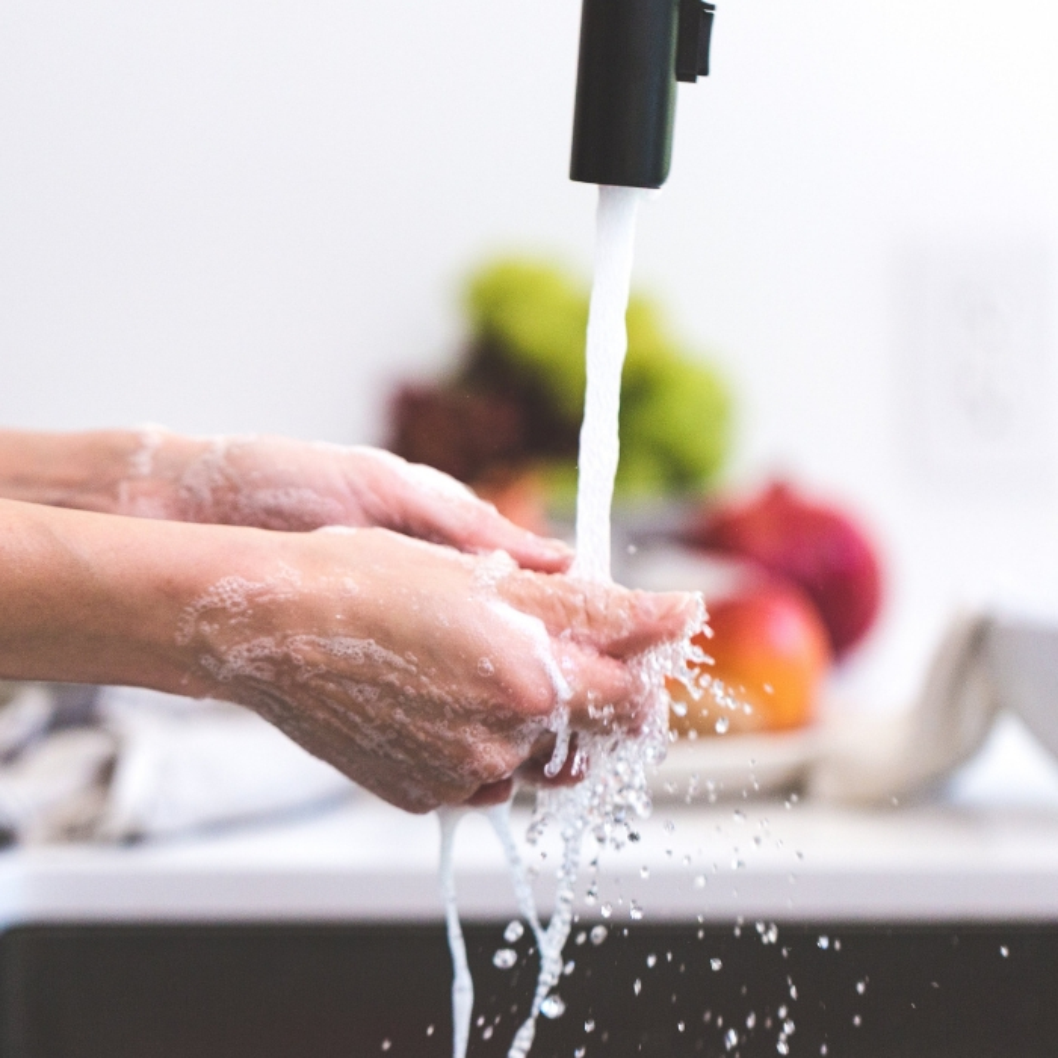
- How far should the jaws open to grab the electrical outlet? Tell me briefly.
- The electrical outlet: about 7.5 centimetres.
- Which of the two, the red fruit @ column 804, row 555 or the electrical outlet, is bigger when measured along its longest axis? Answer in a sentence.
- my pick is the electrical outlet
